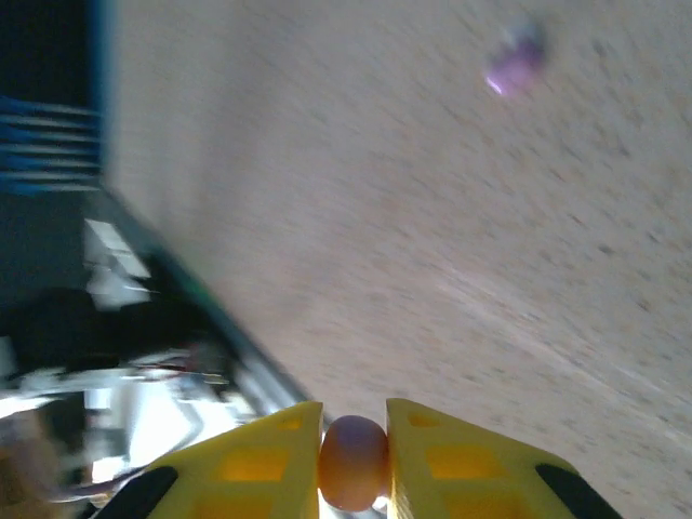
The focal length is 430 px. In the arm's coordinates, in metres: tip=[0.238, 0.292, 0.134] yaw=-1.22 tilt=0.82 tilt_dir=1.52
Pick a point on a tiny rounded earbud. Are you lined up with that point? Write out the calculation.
Tiny rounded earbud: pixel (354, 467)
Going straight down, the gripper lands at: (353, 421)
Offset right in the image ≈ 0.009 m
Offset up in the image ≈ -0.002 m
Image right, in the arm's axes = (cos(yaw), sin(yaw)) = (cos(-1.22), sin(-1.22)) = (0.344, -0.939)
Image up, in the arm's axes = (-sin(yaw), cos(yaw)) = (0.939, 0.344)
Move = offset right × image right + offset up × image up = 0.009 × (0.344, -0.939) + (-0.002) × (0.939, 0.344) = (0.001, -0.009) m
Goal = tip + move = (0.238, 0.292) + (0.001, -0.009) = (0.239, 0.283) m
Length of the move = √(0.001² + (-0.009)²) = 0.009 m
Lined up (within 0.02 m)? 0.009 < 0.02, so yes
